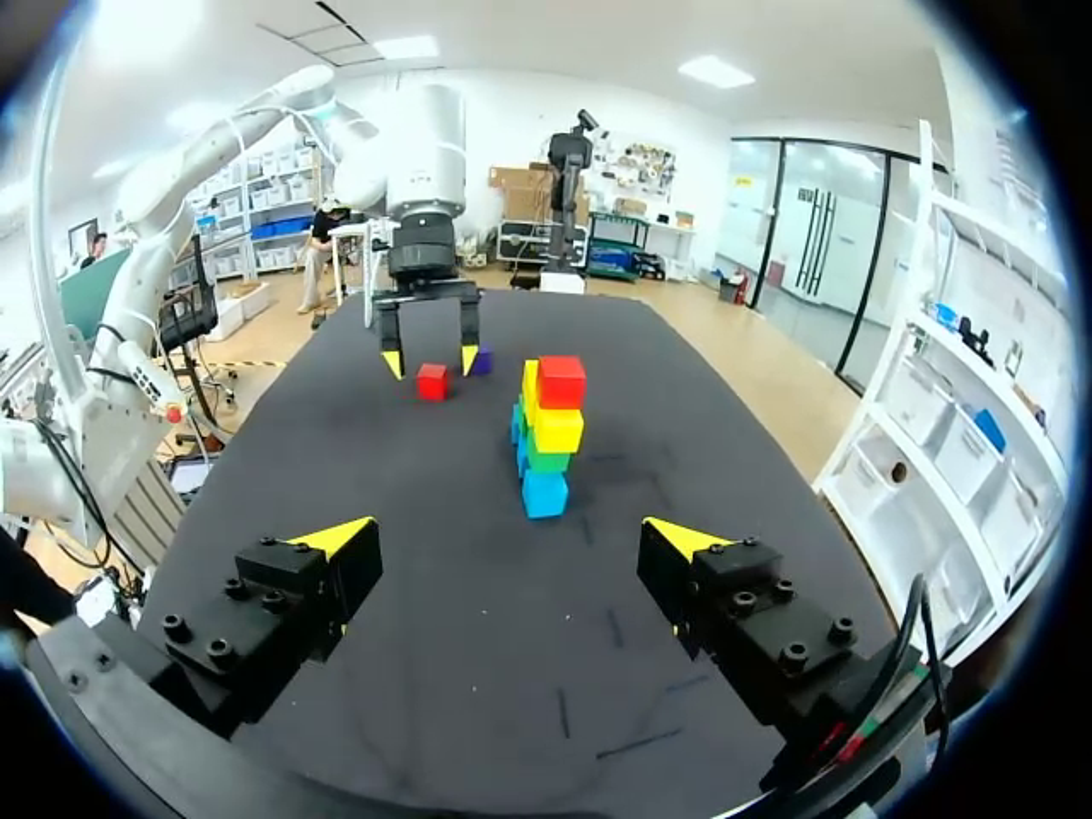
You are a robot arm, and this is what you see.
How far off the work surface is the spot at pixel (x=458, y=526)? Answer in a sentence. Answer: Measured up from the work surface, the spot at pixel (x=458, y=526) is at 0 mm.
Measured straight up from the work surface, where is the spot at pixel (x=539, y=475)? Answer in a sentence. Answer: The spot at pixel (x=539, y=475) is 33 mm above the work surface.
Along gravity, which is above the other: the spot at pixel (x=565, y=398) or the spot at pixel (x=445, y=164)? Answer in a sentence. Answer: The one that's higher is the spot at pixel (x=445, y=164).
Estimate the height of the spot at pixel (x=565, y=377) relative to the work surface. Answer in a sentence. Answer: Relative to the work surface, the height of the spot at pixel (x=565, y=377) is 117 mm.
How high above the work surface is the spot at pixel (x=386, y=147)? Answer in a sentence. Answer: Measured up from the work surface, the spot at pixel (x=386, y=147) is at 292 mm.
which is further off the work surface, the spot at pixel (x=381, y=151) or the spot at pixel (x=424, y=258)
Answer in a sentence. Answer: Of the spot at pixel (x=381, y=151) and the spot at pixel (x=424, y=258), the spot at pixel (x=381, y=151) is higher.
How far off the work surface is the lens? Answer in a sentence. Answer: The lens's height over the work surface is 243 mm.
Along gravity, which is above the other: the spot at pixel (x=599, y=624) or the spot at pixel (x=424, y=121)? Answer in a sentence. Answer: Of the spot at pixel (x=599, y=624) and the spot at pixel (x=424, y=121), the spot at pixel (x=424, y=121) is higher.
